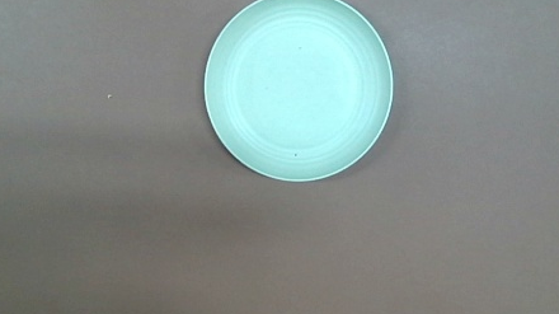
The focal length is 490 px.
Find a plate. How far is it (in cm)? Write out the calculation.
Position in the image: (299, 81)
Edges: (205, 86), (391, 86)
Apparent size = 391 - 205 = 186 px
Actual size ~ 22.5 cm
Distance = focal length * actual size / apparent size = 490 * 22.5 / 186 = 59.3 cm
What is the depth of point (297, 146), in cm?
61.4
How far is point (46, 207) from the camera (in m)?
0.638
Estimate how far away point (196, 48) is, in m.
0.606
